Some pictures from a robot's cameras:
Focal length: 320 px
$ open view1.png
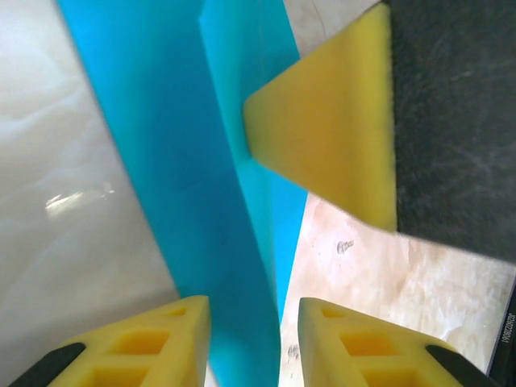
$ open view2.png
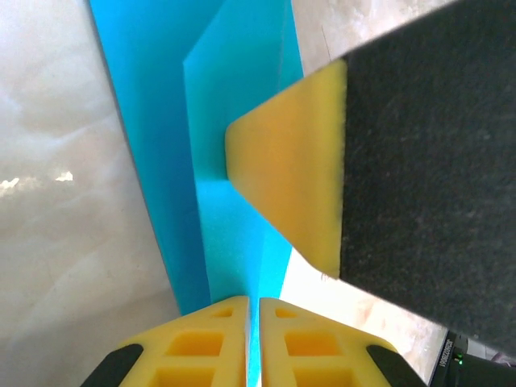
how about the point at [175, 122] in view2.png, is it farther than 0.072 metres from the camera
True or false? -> True
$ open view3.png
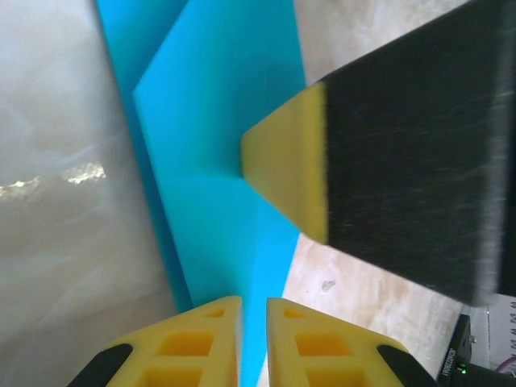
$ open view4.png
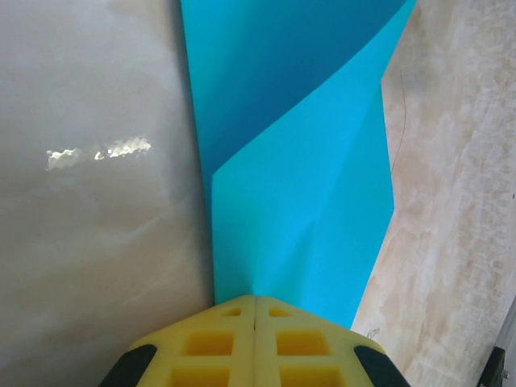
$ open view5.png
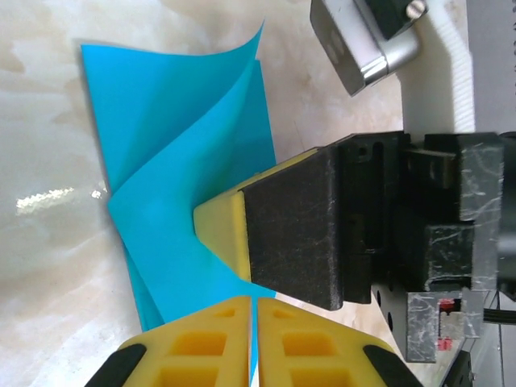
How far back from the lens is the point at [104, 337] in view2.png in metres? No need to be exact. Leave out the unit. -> 0.08
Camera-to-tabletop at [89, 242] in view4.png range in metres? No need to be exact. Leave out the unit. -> 0.06
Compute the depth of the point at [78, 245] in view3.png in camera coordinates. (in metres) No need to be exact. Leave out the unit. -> 0.08
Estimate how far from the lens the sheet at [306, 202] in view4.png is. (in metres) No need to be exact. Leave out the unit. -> 0.10
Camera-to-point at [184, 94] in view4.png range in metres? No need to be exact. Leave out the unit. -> 0.07
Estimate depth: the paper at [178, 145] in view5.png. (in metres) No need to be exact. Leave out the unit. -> 0.14
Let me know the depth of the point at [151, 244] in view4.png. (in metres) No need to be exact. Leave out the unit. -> 0.07
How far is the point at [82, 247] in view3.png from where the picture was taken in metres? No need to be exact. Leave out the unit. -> 0.08
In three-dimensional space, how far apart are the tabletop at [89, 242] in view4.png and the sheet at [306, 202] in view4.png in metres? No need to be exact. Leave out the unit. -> 0.06
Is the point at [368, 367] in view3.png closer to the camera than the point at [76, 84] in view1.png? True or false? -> True
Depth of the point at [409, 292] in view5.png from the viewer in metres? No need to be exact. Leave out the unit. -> 0.08
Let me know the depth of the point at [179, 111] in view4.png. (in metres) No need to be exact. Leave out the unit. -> 0.07
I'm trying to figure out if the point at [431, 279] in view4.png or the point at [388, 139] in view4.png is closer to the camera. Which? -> point at [388, 139] in view4.png
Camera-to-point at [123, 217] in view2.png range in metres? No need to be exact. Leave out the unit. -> 0.09
